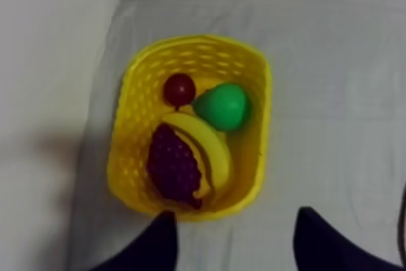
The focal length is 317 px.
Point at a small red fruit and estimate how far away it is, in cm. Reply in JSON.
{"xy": [178, 91], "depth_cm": 43.9}
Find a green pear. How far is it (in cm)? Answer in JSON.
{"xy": [223, 107], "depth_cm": 41.3}
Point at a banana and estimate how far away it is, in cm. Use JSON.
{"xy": [210, 151], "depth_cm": 41.2}
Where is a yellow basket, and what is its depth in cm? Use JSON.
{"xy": [260, 139], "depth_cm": 37.7}
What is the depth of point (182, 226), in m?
0.445
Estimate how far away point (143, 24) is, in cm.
53.8
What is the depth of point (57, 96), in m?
0.402
